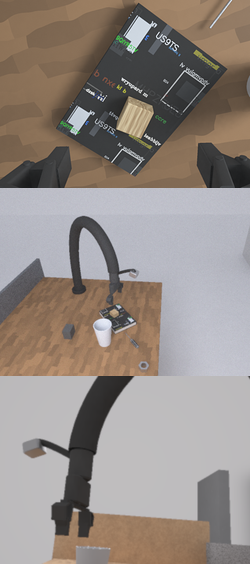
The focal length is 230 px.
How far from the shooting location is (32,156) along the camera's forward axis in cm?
34.4

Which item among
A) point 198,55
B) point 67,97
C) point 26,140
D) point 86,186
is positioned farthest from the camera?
point 86,186

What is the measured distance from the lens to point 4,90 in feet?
1.02

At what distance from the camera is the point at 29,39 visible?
28.9cm

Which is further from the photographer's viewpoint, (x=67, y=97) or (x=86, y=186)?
(x=86, y=186)

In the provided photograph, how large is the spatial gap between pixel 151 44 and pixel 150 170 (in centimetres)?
18.7

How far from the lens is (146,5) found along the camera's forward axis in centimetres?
27.1

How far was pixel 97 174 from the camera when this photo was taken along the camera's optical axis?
35.0 cm

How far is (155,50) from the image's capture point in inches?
10.51

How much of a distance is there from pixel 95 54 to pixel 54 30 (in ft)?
0.19

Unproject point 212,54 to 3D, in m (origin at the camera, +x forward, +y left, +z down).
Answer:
(0.287, -0.107, -0.048)

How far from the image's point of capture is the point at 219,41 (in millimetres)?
281

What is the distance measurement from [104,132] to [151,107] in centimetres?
7.0

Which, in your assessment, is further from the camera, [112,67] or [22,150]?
[22,150]

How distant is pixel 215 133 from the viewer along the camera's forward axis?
321 mm

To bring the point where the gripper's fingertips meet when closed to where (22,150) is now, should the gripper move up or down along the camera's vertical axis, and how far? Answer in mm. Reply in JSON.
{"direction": "down", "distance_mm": 35}

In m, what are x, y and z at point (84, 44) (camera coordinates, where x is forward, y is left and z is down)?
(0.288, 0.050, -0.061)

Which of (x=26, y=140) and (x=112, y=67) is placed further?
(x=26, y=140)

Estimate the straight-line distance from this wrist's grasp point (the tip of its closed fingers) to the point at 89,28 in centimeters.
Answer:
17.1

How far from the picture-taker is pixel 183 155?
1.095 feet

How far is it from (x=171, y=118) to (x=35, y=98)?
18.1cm

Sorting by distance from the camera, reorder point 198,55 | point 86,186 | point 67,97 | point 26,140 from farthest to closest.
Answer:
point 86,186 > point 26,140 > point 67,97 > point 198,55

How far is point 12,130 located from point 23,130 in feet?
0.05

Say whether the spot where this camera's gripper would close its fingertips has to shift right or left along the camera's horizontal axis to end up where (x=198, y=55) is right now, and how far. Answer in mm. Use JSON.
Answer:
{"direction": "right", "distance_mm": 78}

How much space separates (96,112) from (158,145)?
92 mm

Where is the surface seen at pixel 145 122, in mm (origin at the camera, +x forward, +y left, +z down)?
(270, -24, 33)

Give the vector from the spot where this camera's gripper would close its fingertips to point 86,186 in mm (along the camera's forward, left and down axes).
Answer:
(181, 65, 94)
